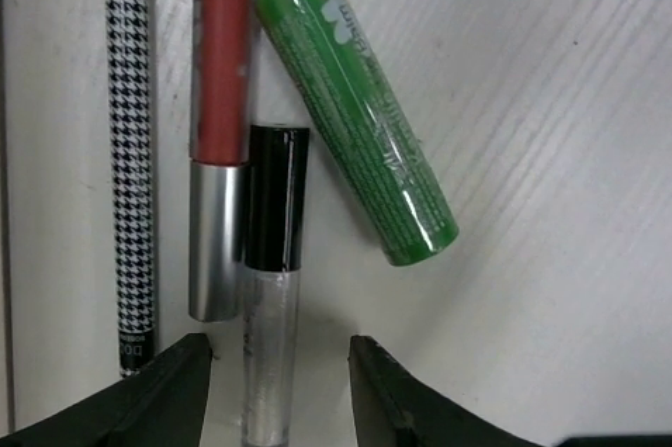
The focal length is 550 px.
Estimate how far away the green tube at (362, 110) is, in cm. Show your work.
Physical size: about 1.8 cm
Endpoints: (320, 132), (393, 95)
Size in the image = sqrt((393 - 320)^2 + (132 - 95)^2) = 82 px
Distance from the camera = focal length * physical size / size in the image = 550 * 1.8 / 82 = 12.1 cm
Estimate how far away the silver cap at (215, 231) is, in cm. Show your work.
Physical size: about 3.9 cm
Endpoints: (213, 321), (218, 167)
Size in the image = sqrt((218 - 213)^2 + (321 - 167)^2) = 154 px
Distance from the camera = focal length * physical size / size in the image = 550 * 3.9 / 154 = 13.9 cm
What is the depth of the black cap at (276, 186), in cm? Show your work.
Physical size: about 3.4 cm
Endpoints: (272, 270), (280, 127)
Size in the image = sqrt((280 - 272)^2 + (270 - 127)^2) = 143 px
Distance from the camera = focal length * physical size / size in the image = 550 * 3.4 / 143 = 13.1 cm
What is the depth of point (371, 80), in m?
0.118
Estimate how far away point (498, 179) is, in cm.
13.9
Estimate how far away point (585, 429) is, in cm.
16.6
